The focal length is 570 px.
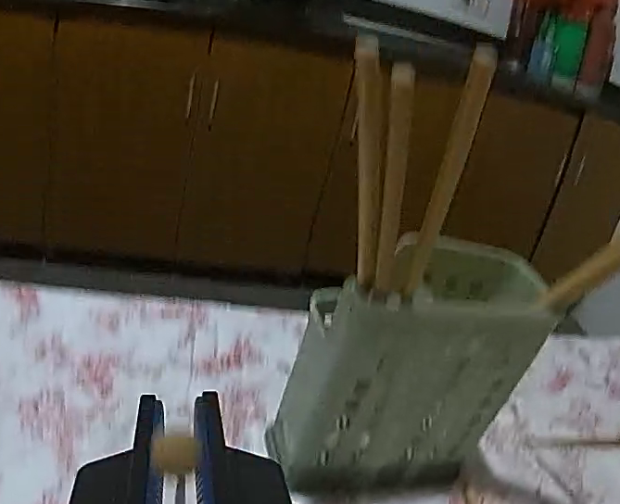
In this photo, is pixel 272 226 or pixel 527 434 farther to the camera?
pixel 272 226

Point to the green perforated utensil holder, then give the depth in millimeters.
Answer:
(413, 375), 294 millimeters

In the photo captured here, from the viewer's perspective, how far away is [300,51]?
1.415m

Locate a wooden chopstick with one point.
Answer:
(178, 453)

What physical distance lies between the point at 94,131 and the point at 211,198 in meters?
0.372

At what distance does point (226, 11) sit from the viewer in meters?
1.329

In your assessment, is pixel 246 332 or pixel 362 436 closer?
pixel 362 436

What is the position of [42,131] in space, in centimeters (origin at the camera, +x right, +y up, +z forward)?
(-68.0, 32.2, 134.0)

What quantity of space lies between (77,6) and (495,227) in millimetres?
1410

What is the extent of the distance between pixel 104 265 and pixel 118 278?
60mm

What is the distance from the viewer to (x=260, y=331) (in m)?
0.460

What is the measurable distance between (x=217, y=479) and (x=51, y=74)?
1424 millimetres

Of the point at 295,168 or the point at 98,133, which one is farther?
the point at 295,168

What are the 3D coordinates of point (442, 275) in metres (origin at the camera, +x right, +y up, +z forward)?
(0.081, -0.014, 0.340)

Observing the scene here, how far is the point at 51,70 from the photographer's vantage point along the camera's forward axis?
127.1 centimetres

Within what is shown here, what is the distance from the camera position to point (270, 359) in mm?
432

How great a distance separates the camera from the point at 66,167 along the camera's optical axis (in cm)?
140.6

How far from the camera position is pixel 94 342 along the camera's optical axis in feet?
1.276

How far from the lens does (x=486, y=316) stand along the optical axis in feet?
0.916
